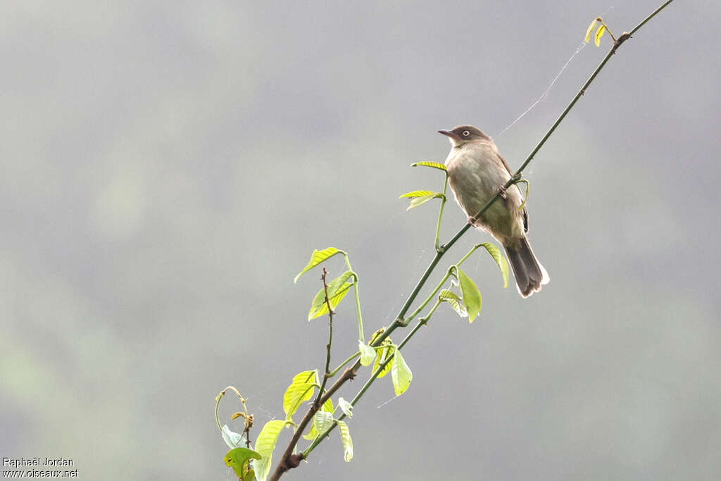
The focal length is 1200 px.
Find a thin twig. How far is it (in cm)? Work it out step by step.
Pixel: (329, 341)
Endpoints: (317, 409), (324, 267)
Span in the image = √((324 − 317)² + (409 − 267)²) = 142 px
Real span ≈ 12.0 cm
Depth = focal length × real span / span in the image = 1200 × 12.0 / 142 = 101.4 cm
